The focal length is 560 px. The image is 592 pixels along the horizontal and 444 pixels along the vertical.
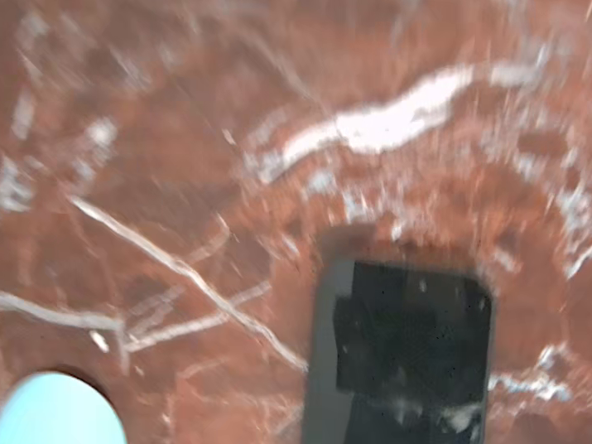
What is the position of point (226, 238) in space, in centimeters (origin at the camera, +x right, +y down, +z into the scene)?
(-3.1, 0.6, 25.1)

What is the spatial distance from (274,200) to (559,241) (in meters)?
0.120

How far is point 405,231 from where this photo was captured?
23.4cm

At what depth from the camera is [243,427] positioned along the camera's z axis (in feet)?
0.807

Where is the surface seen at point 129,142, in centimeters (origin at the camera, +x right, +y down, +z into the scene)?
(-7.7, -3.5, 26.3)

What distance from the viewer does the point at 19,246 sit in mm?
273

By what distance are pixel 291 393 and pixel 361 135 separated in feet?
0.354

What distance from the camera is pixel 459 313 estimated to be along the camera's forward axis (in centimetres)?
22.0

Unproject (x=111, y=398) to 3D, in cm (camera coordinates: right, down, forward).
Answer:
(-8.3, 7.5, 26.0)

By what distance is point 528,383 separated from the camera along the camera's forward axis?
0.727 ft

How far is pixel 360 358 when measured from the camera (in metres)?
0.229

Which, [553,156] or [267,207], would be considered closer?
[553,156]

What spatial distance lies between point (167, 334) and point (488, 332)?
13.9 centimetres

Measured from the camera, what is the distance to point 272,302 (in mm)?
246

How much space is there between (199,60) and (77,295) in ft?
0.383

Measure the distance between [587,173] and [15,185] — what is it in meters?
0.259

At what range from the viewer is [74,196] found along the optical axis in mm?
268

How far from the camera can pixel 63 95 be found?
0.892ft

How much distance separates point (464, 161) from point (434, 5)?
0.214 feet

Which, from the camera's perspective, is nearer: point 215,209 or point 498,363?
point 498,363

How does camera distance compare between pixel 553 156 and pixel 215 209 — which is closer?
pixel 553 156
